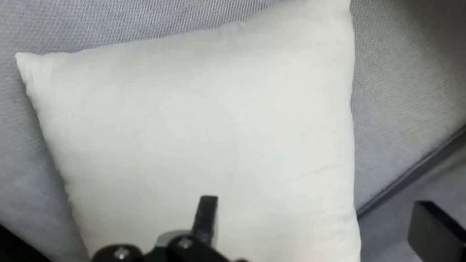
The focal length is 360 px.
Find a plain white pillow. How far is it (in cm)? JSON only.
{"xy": [185, 116], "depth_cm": 25.9}
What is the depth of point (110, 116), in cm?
26.5
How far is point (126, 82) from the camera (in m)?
0.266
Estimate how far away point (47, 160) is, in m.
0.402
